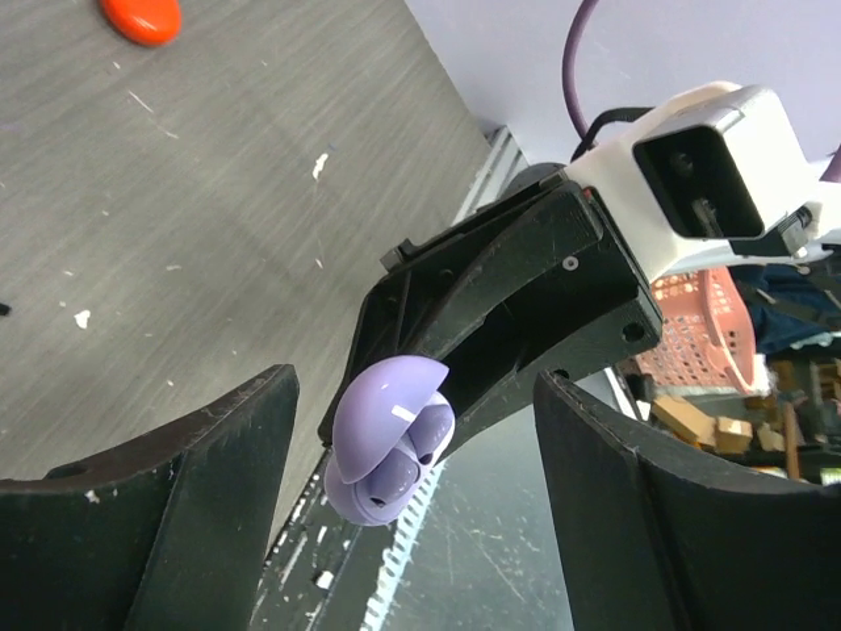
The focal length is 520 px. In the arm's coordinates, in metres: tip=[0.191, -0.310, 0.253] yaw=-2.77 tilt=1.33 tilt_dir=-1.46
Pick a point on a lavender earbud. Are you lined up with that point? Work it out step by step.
Lavender earbud: pixel (396, 421)
Where the gripper would land if lowered straight down: (413, 376)
Gap right in the image ≈ -0.008 m
Gap up in the image ≈ -0.014 m
Image right, in the arm's axes = (cos(yaw), sin(yaw)) = (cos(-2.77), sin(-2.77)) = (-0.932, -0.363)
Image up, in the arm's axes = (-sin(yaw), cos(yaw)) = (0.363, -0.932)
Move = gap right * image right + gap up * image up = -0.008 * (-0.932, -0.363) + (-0.014) * (0.363, -0.932) = (0.002, 0.016) m
Goal = tip + move = (0.191, -0.310) + (0.002, 0.016) = (0.193, -0.294) m
Distance to move = sqrt(0.002^2 + 0.016^2) = 0.016 m
Lined up (within 0.02 m)? 0.016 < 0.02, so yes
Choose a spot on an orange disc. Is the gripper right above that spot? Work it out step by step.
Orange disc: pixel (150, 23)
Where the gripper would land if lowered straight down: (413, 376)
Gap right in the image ≈ -0.040 m
Gap up in the image ≈ 0.259 m
Image right, in the arm's axes = (cos(yaw), sin(yaw)) = (cos(-2.77), sin(-2.77)) = (-0.932, -0.363)
Image up, in the arm's axes = (-sin(yaw), cos(yaw)) = (0.363, -0.932)
Move = gap right * image right + gap up * image up = -0.040 * (-0.932, -0.363) + 0.259 * (0.363, -0.932) = (0.131, -0.227) m
Goal = tip + move = (0.191, -0.310) + (0.131, -0.227) = (0.322, -0.537) m
Distance to move = sqrt(0.131^2 + (-0.227)^2) = 0.262 m
Lined up (within 0.02 m)? 0.262 >= 0.02, so no
